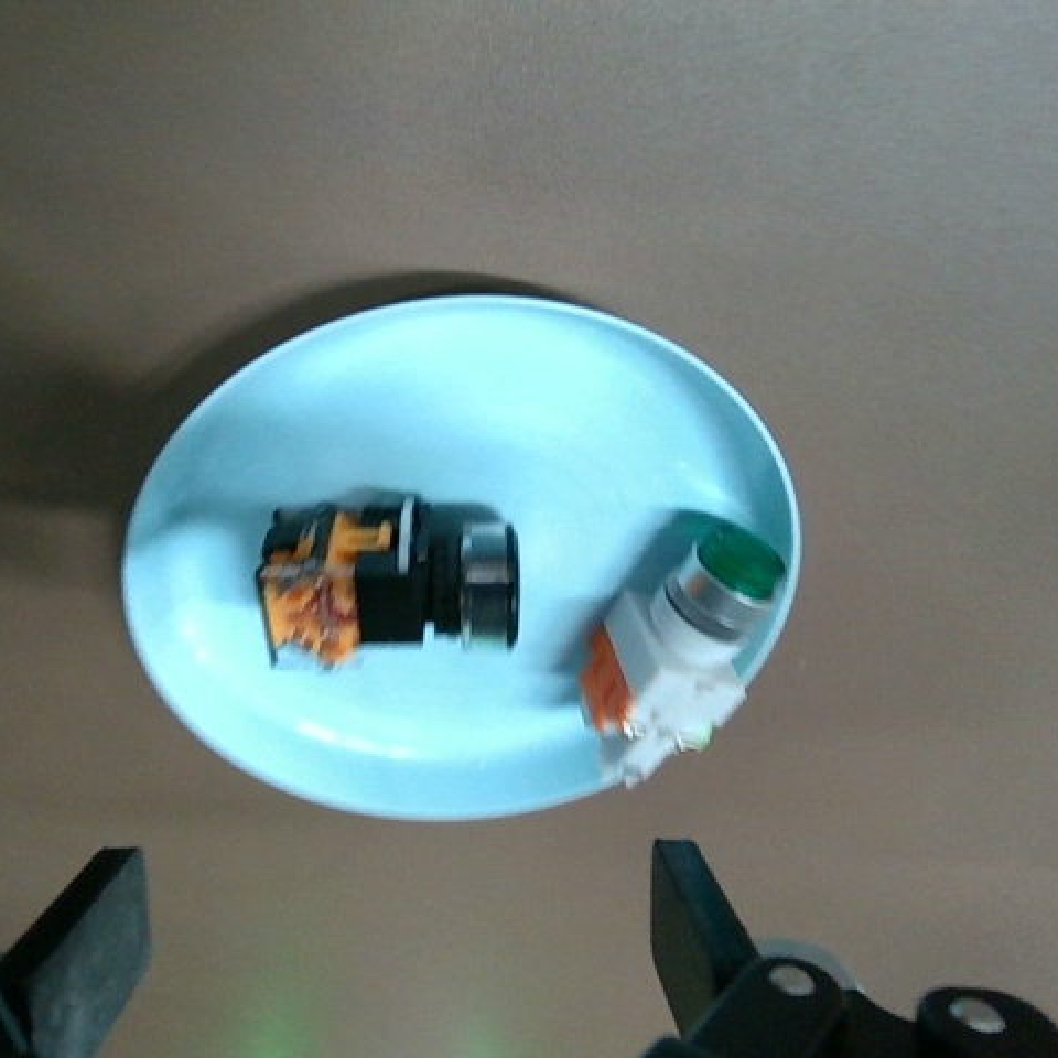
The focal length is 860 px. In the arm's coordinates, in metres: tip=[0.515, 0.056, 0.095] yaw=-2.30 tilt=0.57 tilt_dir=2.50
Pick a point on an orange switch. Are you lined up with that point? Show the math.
Orange switch: at (384, 583)
Going straight down, the gripper lands at: (400, 614)
Error right in the picture ≈ -0.004 m
Error up in the picture ≈ 0.010 m
Picture right, in the arm's axes = (cos(yaw), sin(yaw)) = (cos(-2.30), sin(-2.30)) = (-0.666, -0.746)
Picture up, in the arm's axes = (-sin(yaw), cos(yaw)) = (0.746, -0.666)
Move = error right × picture right + error up × picture up = -0.004 × (-0.666, -0.746) + 0.010 × (0.746, -0.666) = (0.010, -0.004) m
New position = tip + move = (0.515, 0.056) + (0.010, -0.004) = (0.525, 0.052) m
Distance to move = √(0.010² + (-0.004)²) = 0.011 m
Lined up (within 0.02 m)? 0.011 < 0.02, so yes
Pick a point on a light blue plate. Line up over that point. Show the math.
Light blue plate: at (201, 660)
Going straight down, the gripper lands at: (400, 614)
Error right in the picture ≈ -0.061 m
Error up in the picture ≈ -0.033 m
Picture right, in the arm's axes = (cos(yaw), sin(yaw)) = (cos(-2.30), sin(-2.30)) = (-0.666, -0.746)
Picture up, in the arm's axes = (-sin(yaw), cos(yaw)) = (0.746, -0.666)
Move = error right × picture right + error up × picture up = -0.061 × (-0.666, -0.746) + (-0.033) × (0.746, -0.666) = (0.016, 0.067) m
New position = tip + move = (0.515, 0.056) + (0.016, 0.067) = (0.531, 0.123) m
Distance to move = √(0.016² + 0.067²) = 0.069 m
Lined up before moving (within 0.02 m)? 0.069 ≥ 0.02, so no
